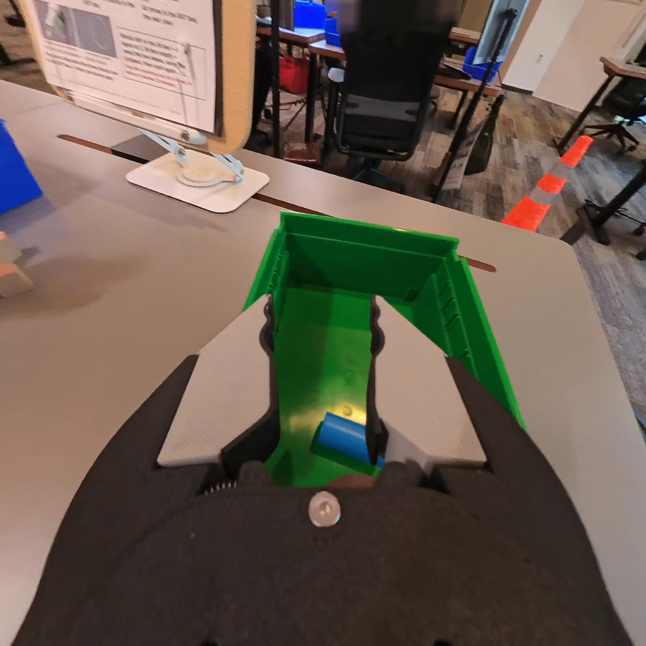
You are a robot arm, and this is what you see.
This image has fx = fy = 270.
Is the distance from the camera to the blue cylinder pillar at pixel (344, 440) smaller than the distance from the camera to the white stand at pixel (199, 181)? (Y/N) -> Y
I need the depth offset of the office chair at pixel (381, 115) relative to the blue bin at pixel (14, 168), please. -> around 1.129 metres
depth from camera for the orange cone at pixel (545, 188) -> around 1.375 metres
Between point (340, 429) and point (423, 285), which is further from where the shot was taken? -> point (423, 285)
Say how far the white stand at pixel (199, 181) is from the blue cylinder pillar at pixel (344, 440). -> around 0.519 metres
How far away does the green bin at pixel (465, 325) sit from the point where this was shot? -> around 0.268 metres
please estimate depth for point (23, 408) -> around 0.253 metres
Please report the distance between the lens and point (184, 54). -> around 0.317 metres
